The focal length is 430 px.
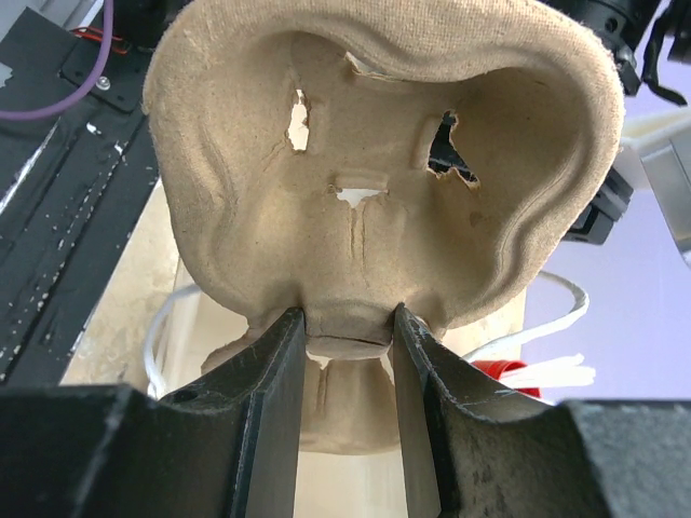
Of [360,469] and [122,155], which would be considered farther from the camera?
[360,469]

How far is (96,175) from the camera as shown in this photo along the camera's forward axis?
42.4 cm

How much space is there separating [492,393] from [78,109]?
1.610ft

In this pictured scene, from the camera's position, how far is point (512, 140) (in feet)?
0.366

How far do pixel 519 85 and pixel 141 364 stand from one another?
435 millimetres

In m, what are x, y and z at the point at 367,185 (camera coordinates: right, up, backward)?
(0.005, 0.027, -0.142)

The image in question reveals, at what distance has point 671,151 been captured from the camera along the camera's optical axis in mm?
141

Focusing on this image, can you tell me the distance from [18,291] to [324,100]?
1.268 feet

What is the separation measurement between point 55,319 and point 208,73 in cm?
40.0

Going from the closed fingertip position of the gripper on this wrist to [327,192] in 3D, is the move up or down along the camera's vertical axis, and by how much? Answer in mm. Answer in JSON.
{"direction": "up", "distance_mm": 42}

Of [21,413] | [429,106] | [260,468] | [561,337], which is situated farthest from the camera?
[561,337]

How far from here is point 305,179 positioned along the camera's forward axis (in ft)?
0.457

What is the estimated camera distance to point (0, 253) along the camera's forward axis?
36.6 cm

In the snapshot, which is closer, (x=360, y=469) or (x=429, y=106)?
(x=429, y=106)

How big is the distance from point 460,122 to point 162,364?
1.350 feet

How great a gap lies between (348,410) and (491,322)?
0.676 m

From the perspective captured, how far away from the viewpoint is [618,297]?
73.2 centimetres

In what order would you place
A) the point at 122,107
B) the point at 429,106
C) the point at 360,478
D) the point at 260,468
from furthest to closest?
the point at 360,478
the point at 122,107
the point at 429,106
the point at 260,468

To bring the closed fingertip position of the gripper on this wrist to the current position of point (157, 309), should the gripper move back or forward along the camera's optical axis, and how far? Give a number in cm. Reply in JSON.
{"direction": "forward", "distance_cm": 29.2}

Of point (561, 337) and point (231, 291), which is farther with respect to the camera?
point (561, 337)

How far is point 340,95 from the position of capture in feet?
0.397

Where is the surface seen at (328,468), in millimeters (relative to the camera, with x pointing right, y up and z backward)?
(-32, -256, -532)

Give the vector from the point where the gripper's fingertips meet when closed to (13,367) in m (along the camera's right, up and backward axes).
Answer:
(-0.293, -0.070, -0.213)

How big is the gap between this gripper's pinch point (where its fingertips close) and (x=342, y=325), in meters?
0.008

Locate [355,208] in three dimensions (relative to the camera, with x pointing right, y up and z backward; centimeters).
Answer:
(0.1, 1.9, -14.6)

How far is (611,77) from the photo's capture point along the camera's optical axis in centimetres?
8.2

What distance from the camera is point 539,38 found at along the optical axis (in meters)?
0.077
